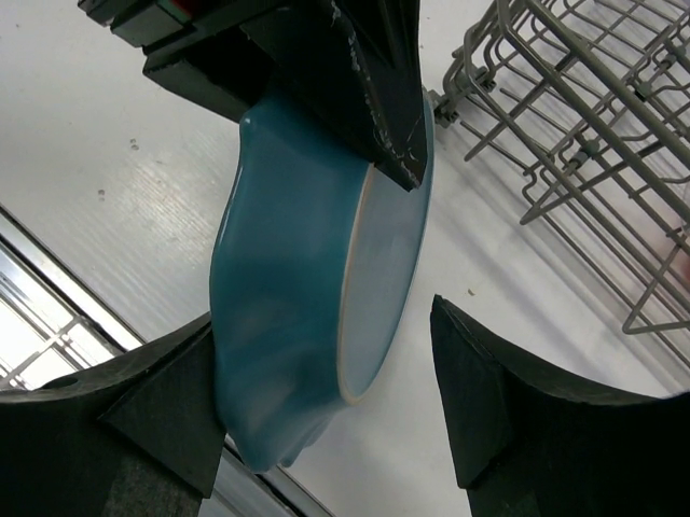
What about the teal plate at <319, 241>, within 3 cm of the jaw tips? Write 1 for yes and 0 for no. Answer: 0
